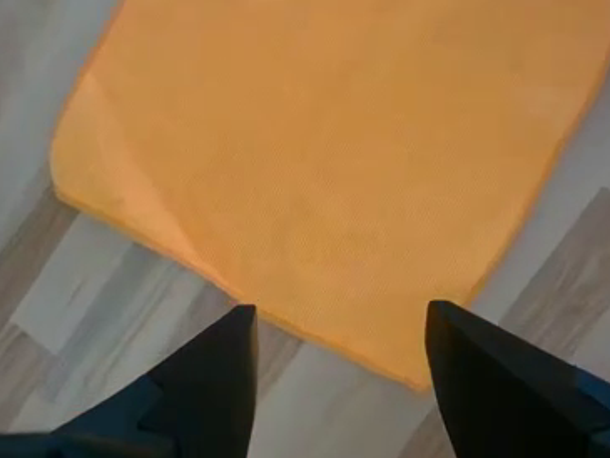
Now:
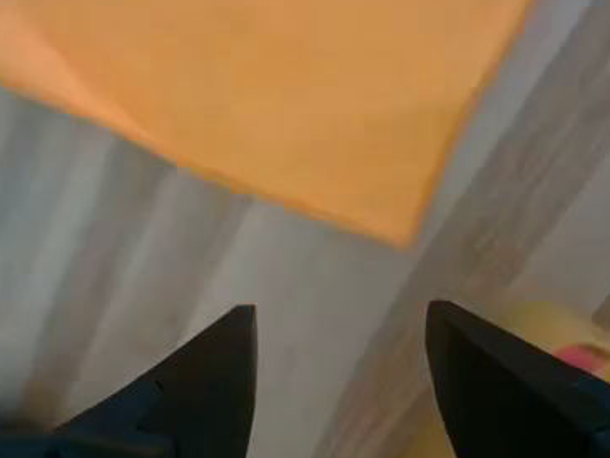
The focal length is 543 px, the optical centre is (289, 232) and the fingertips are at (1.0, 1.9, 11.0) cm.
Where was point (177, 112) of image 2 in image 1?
[254, 270]
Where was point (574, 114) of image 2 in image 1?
[555, 312]
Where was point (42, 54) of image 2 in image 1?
[160, 217]
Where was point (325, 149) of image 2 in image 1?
[364, 309]
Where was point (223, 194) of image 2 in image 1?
[278, 337]
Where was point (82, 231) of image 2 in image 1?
[158, 355]
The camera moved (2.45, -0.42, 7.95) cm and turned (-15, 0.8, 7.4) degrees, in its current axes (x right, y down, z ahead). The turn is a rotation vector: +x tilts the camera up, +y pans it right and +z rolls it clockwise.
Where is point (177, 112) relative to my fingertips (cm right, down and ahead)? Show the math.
Same point in image 1: (254, 270)
Lens distortion: small
Corrected for the turn = (254, 270) rotated by (15, -0.8, -7.4) degrees = (242, 132)
Shift in x = 242 - 177 = 65 px
Pixels from centre = 242 - 289 = -47 px
Depth = (focal length × move right - pixels from centre × move ahead) / shift = (543 × 2.45 - (-47) × 7.95) / 65 = (1330.35 - (-373.65)) / 65 = 1704 / 65 = 26.2 cm
Right of the camera = (x - centre x) × depth / focal length = (177 - 289) × 26.2 / 543 = -5.4 cm
Down from the camera = (y - centre y) × depth / focal length = (112 - 232) × 26.2 / 543 = -5.8 cm
Offset = (right, down, depth) - fingertips = (-5.4, -5.8, 26.2) - (1.0, 1.9, 11.0) = (-6.4, -7.7, 15.2) cm
Between the fingers? no
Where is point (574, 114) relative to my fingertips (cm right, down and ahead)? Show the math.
Same point in image 1: (555, 312)
Lens distortion: small
Corrected for the turn = (555, 312) rotated by (15, -0.8, -7.4) degrees = (546, 135)
Shift in x = 546 - 574 = -28 px
Pixels from centre = 546 - 289 = 257 px
Depth = (focal length × move right - pixels from centre × move ahead) / shift = (543 × 2.45 - 257 × 7.95) / (-28) = (1330.35 - 2043.15) / (-28) = -712.8 / (-28) = 25.5 cm
Right of the camera ≈ 13.6 cm
Down from the camera ≈ -5.6 cm
Offset = (right, down, depth) - fingertips = (13.6, -5.6, 25.5) - (1.0, 1.9, 11.0) = (12.6, -7.5, 14.5) cm
Between the fingers? no
